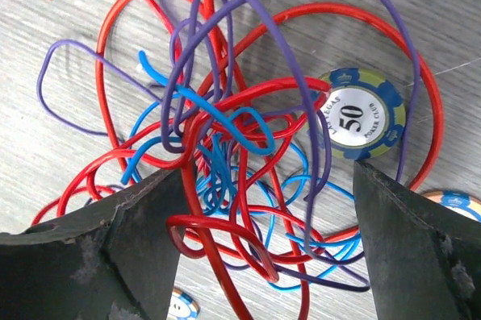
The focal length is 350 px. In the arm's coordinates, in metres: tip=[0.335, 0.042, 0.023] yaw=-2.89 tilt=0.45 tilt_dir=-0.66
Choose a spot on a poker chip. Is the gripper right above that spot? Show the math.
Poker chip: at (454, 199)
Spot straight below the gripper: (274, 163)
Gap right in the image ~ 0.076 m
Gap up in the image ~ -0.007 m
Image right, in the arm's axes = (cos(yaw), sin(yaw)) = (cos(-2.89), sin(-2.89)) = (-0.969, -0.249)
Image up, in the arm's axes = (-sin(yaw), cos(yaw)) = (0.249, -0.969)
Move = gap right * image right + gap up * image up = 0.076 * (-0.969, -0.249) + (-0.007) * (0.249, -0.969) = (-0.075, -0.012) m
New position = tip + move = (0.335, 0.042) + (-0.075, -0.012) = (0.260, 0.030) m
Distance to move = sqrt((-0.075)**2 + (-0.012)**2) = 0.076 m
Lined up (within 0.02 m)? 0.076 >= 0.02, so no
